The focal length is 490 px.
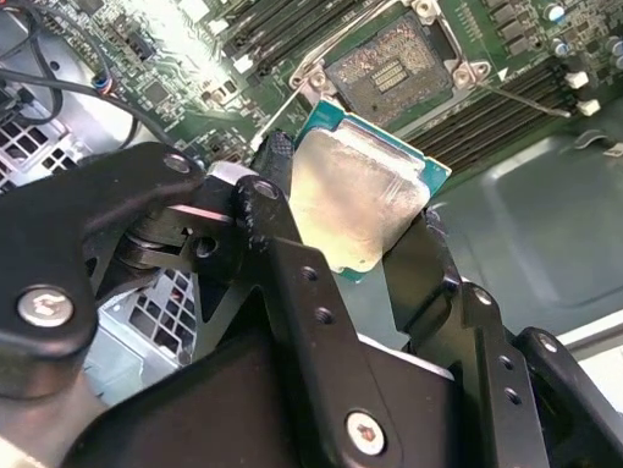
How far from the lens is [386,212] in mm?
146

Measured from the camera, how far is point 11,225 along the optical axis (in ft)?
0.225

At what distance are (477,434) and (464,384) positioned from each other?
0.015 metres

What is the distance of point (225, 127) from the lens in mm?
307

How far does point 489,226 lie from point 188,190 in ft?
0.737

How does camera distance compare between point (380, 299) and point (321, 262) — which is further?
point (380, 299)

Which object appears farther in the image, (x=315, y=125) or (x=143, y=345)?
(x=143, y=345)

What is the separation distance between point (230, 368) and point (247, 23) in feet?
0.783

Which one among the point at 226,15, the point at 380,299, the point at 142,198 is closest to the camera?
the point at 142,198

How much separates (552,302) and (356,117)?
0.485 feet

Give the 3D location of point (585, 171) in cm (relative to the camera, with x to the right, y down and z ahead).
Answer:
(15.5, -3.5, 27.0)

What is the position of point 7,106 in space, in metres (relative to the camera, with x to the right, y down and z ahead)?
(-0.157, -0.066, 0.249)

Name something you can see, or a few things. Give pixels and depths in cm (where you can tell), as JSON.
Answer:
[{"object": "cpu", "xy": [357, 197], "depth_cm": 14.3}, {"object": "thin wire locking lever", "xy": [542, 108]}]

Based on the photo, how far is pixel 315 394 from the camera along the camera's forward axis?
0.064 metres

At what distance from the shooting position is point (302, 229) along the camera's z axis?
0.150 metres

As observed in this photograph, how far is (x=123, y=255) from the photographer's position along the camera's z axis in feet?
0.327

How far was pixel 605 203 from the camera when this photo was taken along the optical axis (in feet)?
0.807

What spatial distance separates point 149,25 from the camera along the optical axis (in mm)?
271
